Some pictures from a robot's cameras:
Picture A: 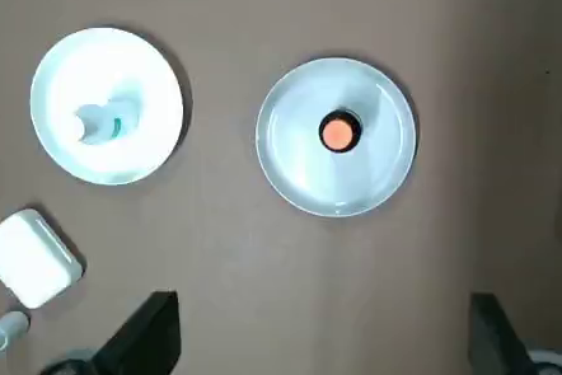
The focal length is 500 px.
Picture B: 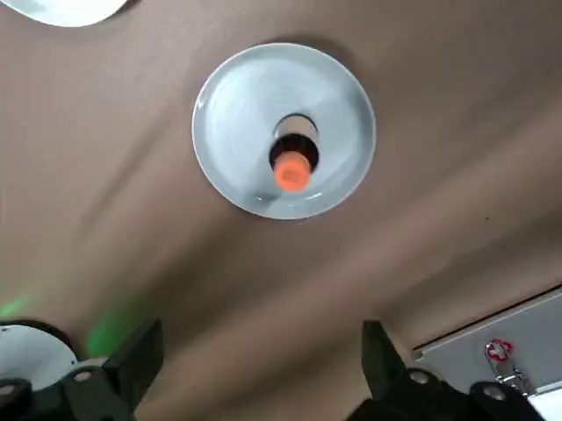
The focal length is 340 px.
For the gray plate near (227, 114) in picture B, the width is eighteen centimetres.
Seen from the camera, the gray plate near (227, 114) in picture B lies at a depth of thirty-four centimetres.
